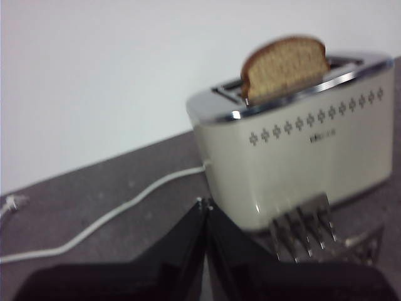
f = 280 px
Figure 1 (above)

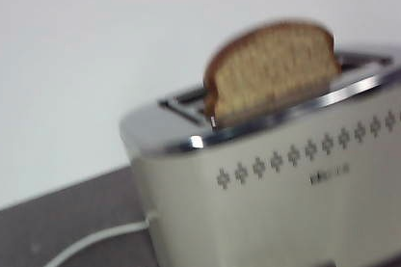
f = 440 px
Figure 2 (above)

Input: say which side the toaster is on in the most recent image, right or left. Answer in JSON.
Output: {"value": "right"}
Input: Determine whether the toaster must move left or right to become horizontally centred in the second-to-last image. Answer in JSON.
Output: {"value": "left"}
